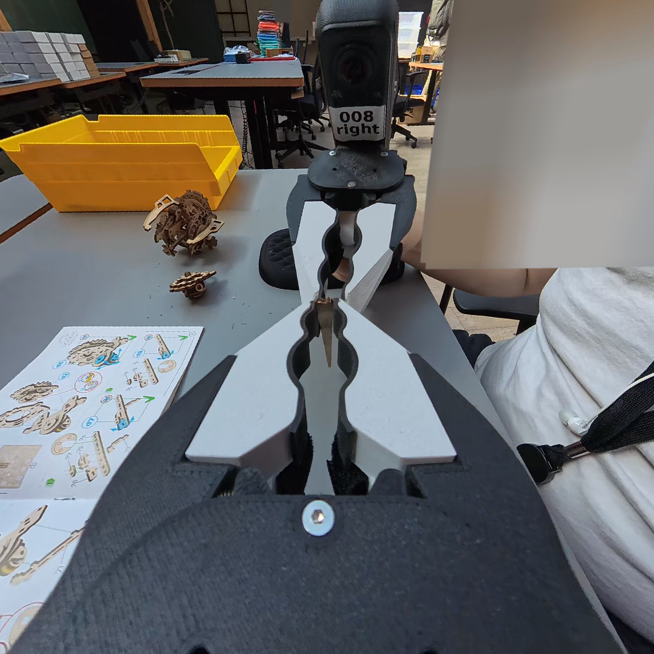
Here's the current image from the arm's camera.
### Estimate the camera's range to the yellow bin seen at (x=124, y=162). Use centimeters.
40.8

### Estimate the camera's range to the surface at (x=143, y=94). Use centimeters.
327.9

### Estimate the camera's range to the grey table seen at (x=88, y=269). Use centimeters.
35.3

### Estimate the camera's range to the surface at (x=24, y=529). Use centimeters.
15.8

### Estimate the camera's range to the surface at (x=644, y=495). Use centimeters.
18.4

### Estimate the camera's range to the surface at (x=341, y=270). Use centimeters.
25.4

